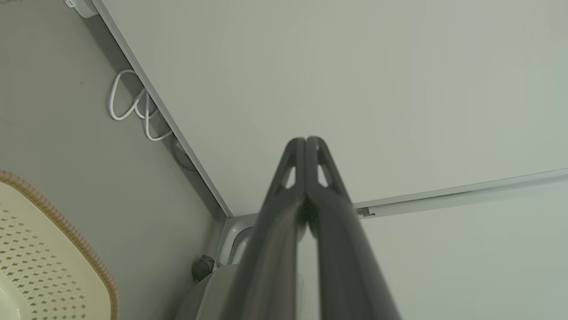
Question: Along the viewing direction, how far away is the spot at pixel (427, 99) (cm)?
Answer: 68.6 cm.

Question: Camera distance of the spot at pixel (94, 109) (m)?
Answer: 0.694 m.

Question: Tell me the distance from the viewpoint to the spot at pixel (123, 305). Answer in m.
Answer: 0.682 m.

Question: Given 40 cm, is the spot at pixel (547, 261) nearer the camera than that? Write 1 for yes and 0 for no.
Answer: 0

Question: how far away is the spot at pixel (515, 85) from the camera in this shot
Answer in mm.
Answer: 634 mm.

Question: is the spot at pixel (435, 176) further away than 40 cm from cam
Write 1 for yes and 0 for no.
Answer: 1

